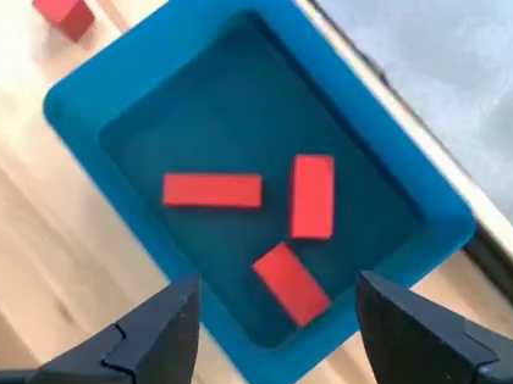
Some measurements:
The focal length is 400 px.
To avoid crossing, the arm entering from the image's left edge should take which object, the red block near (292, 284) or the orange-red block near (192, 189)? the orange-red block
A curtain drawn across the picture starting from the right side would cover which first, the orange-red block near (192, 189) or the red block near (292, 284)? the red block
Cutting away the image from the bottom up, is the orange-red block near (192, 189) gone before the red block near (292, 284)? no
